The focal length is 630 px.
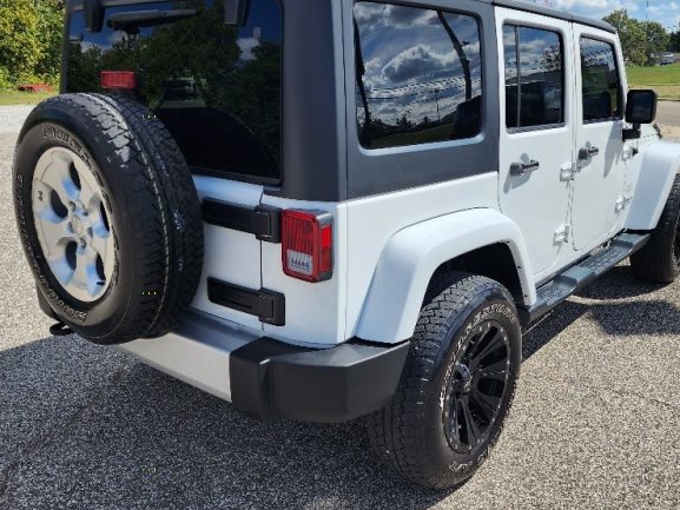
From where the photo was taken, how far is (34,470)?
112 inches

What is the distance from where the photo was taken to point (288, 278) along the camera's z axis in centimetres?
221

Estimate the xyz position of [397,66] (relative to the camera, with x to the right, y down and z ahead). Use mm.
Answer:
(215, -699, 2288)

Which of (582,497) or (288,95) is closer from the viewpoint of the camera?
(288,95)

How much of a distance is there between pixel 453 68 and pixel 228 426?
200 cm

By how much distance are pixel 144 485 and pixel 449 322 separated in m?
1.47

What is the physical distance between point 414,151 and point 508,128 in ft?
2.43

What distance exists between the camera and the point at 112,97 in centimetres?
237

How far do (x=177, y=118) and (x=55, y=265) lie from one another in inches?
29.6

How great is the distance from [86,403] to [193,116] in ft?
5.76

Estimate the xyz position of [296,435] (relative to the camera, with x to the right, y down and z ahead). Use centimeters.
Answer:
(-21, 87, 307)

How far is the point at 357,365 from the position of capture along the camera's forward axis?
214cm

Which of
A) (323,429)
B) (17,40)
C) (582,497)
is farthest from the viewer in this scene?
(17,40)

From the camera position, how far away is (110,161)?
2114mm

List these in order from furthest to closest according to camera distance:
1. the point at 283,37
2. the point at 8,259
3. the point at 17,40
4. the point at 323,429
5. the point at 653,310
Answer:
the point at 17,40 → the point at 8,259 → the point at 653,310 → the point at 323,429 → the point at 283,37

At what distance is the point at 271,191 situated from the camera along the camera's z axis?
219 cm

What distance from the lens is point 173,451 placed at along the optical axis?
2951mm

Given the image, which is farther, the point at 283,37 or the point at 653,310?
the point at 653,310

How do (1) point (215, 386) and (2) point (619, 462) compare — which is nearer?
(1) point (215, 386)

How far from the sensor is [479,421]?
2.75 metres

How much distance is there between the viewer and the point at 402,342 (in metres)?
2.29

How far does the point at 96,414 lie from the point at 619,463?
2539mm

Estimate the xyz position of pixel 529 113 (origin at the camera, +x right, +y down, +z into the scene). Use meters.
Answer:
(0.94, -0.70, 3.03)
